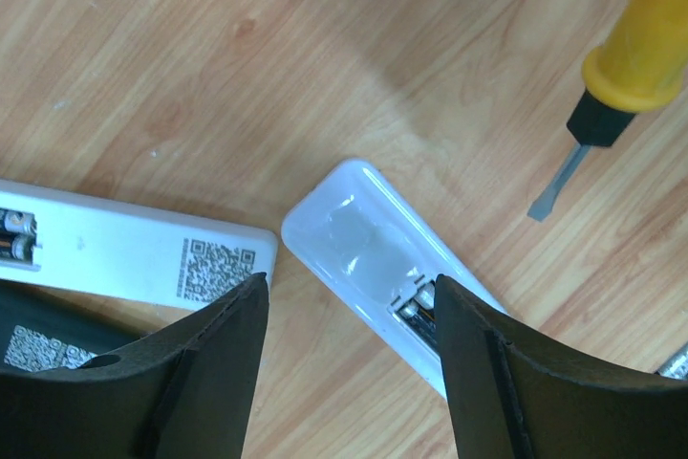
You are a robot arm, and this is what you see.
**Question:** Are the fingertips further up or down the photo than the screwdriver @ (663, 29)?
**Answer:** Down

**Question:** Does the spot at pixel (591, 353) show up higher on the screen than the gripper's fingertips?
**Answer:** No

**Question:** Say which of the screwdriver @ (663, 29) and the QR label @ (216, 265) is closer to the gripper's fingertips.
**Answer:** The QR label

